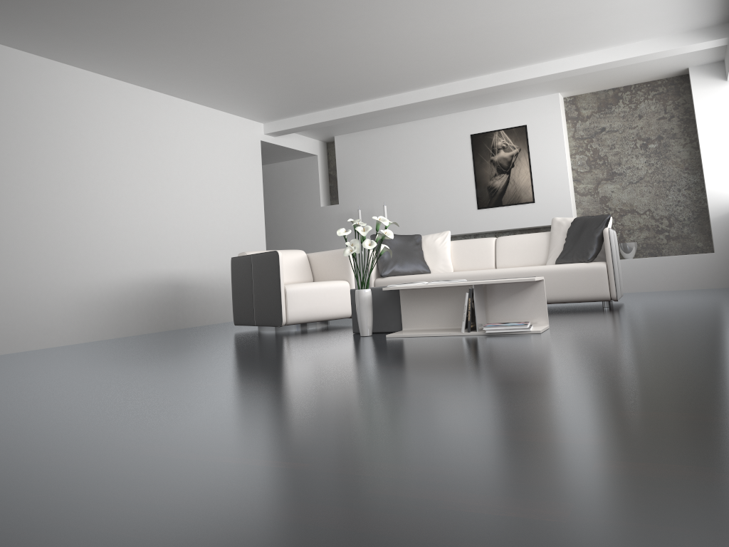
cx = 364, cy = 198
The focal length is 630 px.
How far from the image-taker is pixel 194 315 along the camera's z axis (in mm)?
6734

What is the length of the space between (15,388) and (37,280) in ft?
8.45

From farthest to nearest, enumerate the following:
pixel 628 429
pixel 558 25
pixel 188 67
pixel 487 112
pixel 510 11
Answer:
pixel 487 112
pixel 188 67
pixel 558 25
pixel 510 11
pixel 628 429

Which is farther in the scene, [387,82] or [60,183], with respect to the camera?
[387,82]

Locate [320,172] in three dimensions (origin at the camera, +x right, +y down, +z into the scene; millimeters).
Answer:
(-668, -394, 9413)

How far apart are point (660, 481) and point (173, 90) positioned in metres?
6.32

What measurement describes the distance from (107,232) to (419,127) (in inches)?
174

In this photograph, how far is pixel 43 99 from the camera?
544 cm

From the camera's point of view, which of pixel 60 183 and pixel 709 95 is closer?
pixel 60 183

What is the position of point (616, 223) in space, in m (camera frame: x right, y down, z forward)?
(3.07, 0.31, 7.65)

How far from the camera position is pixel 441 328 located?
4131mm

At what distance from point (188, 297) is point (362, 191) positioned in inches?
126

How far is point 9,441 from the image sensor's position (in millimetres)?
1773

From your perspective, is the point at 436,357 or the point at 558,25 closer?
the point at 436,357

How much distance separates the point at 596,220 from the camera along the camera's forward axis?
545 cm

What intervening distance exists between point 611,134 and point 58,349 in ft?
21.2

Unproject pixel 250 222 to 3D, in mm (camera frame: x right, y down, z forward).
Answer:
(-1417, 302, 7776)

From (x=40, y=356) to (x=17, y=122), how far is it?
1.99 metres

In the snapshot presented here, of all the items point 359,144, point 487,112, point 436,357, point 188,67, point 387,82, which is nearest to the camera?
point 436,357

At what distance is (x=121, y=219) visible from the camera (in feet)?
19.8

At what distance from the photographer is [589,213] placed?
7801 mm

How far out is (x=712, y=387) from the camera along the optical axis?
1.81 meters

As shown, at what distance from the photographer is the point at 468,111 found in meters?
8.35
